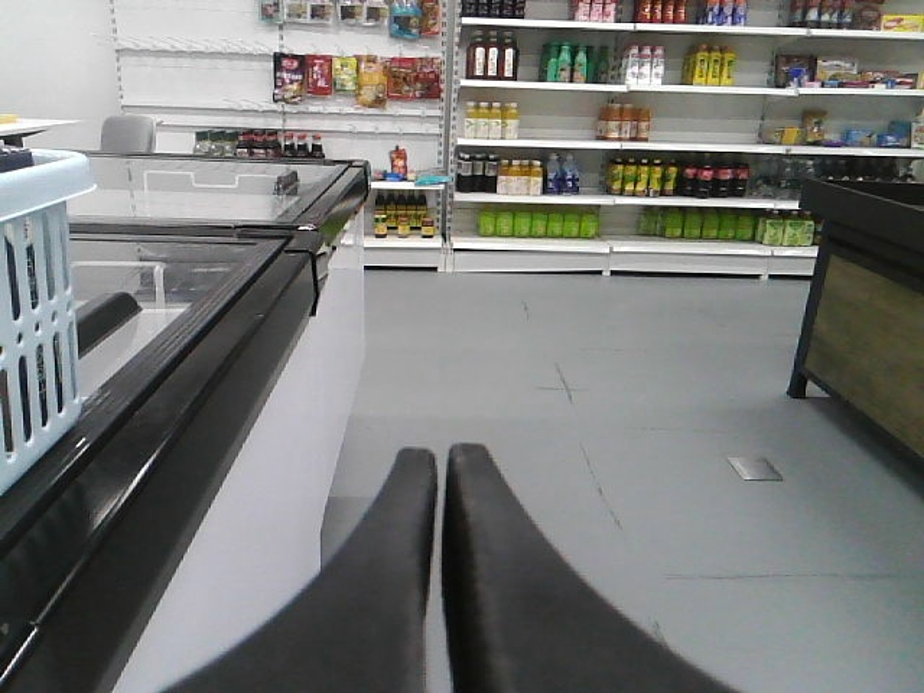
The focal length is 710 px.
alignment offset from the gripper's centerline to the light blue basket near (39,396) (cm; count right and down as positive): (-20.5, 10.3)
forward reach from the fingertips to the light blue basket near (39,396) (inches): 9.1
